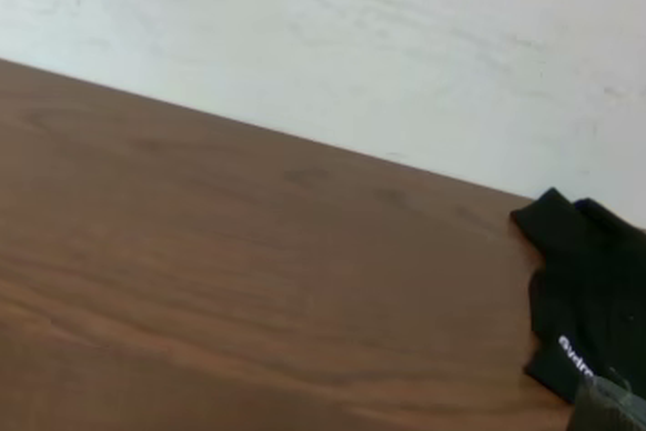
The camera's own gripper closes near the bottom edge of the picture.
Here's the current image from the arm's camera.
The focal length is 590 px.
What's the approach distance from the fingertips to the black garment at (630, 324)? 11.7 inches.
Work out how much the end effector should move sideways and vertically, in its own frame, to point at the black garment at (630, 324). It's 10.4 inches to the right and 7.7 inches down in the gripper's frame.
